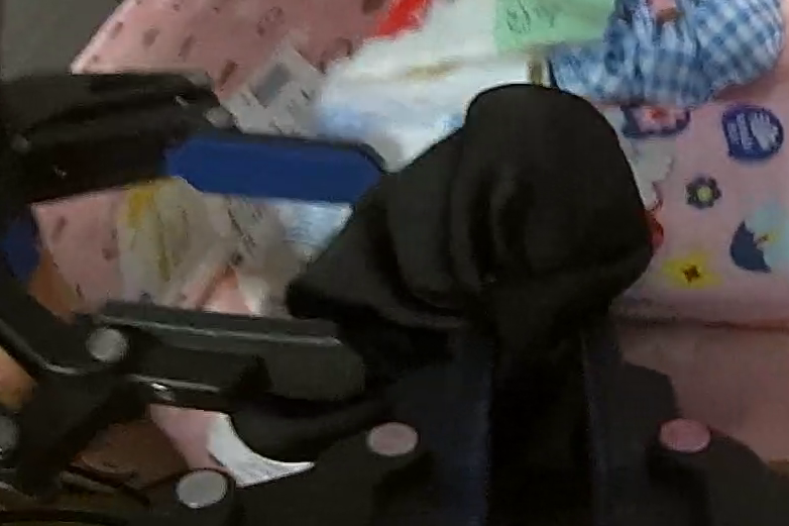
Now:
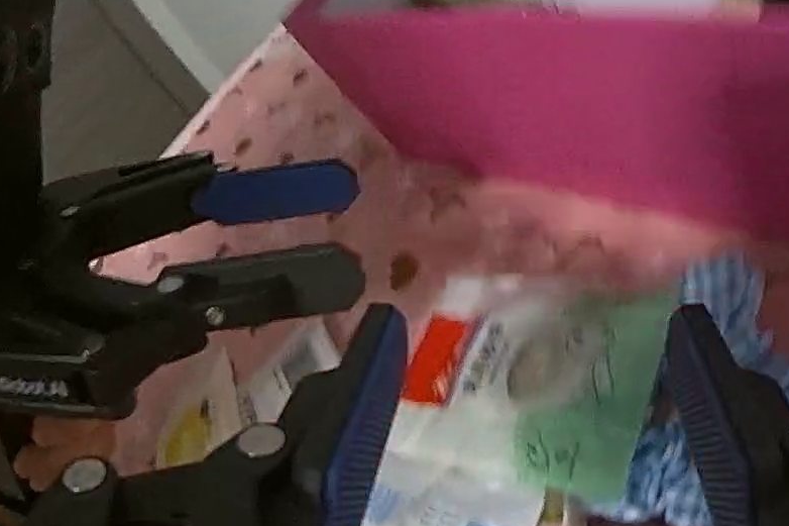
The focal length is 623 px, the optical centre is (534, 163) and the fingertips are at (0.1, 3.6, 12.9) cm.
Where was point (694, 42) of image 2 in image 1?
out of view
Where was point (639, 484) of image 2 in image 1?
[617, 58]
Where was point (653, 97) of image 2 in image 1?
out of view
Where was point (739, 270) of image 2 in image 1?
out of view
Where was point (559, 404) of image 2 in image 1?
out of view
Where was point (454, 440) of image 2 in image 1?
[431, 42]
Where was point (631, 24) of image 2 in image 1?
out of view
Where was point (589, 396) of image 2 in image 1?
out of view
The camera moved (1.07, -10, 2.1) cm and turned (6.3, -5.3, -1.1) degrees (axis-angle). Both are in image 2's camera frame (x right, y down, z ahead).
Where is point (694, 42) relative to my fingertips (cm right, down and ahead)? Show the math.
Same point in image 1: out of view, so can't triangulate
Estimated depth ~ 15.2 cm
Right of the camera ~ 4.1 cm
Down from the camera ~ -3.0 cm
Offset = (right, down, depth) - fingertips = (4.1, -3.0, 15.2) - (0.1, 3.6, 12.9) = (4.0, -6.6, 2.3) cm
Would closing now pinch that exact spot? no
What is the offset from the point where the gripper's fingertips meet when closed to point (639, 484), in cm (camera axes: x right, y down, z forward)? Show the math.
Same point in image 1: (617, 58)
Lens distortion: too large to triangulate
Estimated depth ~ 15.6 cm
Right of the camera ~ 2.9 cm
Down from the camera ~ 9.0 cm
Offset = (right, down, depth) - fingertips = (2.9, 9.0, 15.6) - (0.1, 3.6, 12.9) = (2.8, 5.4, 2.7) cm
Would closing now pinch that exact spot? no
